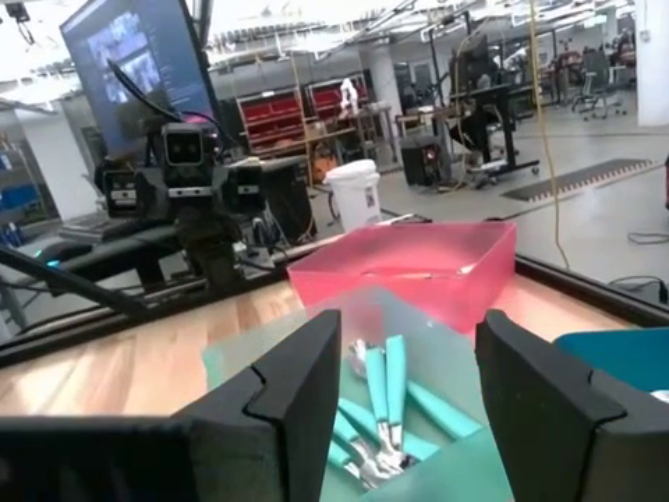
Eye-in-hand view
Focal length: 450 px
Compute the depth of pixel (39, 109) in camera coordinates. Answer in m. 4.63
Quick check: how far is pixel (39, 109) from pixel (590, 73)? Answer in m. 6.25
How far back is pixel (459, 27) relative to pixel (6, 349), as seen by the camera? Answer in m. 4.66
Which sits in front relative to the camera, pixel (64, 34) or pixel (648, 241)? pixel (64, 34)
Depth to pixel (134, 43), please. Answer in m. 1.22
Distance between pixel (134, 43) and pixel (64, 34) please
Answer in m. 0.44
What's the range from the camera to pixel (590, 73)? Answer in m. 5.45
